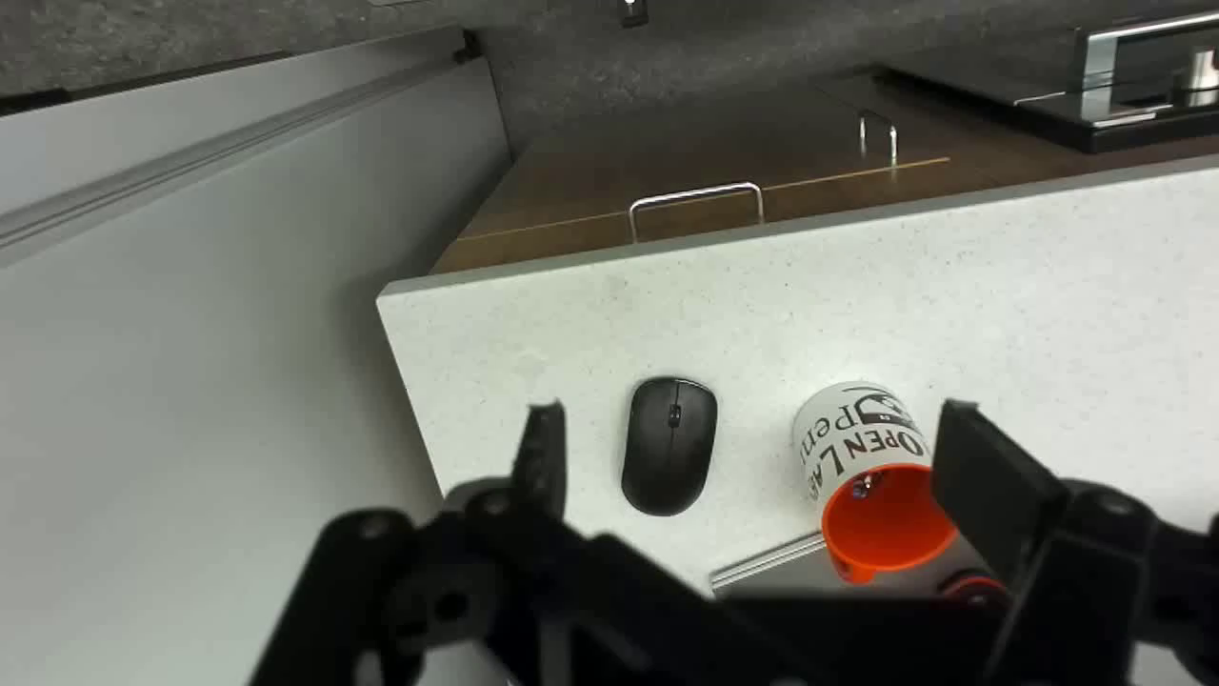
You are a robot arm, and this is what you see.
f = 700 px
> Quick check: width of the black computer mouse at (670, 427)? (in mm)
61
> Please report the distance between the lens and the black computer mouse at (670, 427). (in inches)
19.4
